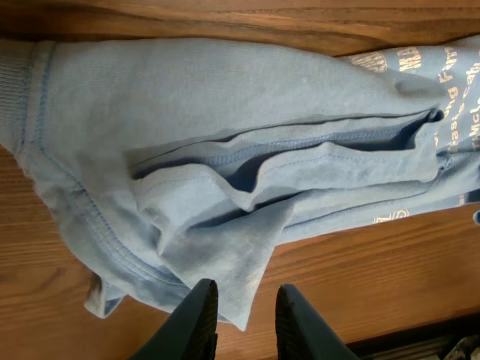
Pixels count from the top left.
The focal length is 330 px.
Which way is the grey cloth at x=209, y=150 from the gripper, left or right?
=> left
Advance the TCP 6.1 centimetres along its approach direction: would it remain short of the grey cloth at x=209, y=150? Write 1 for yes and 0 for no.
=> 1
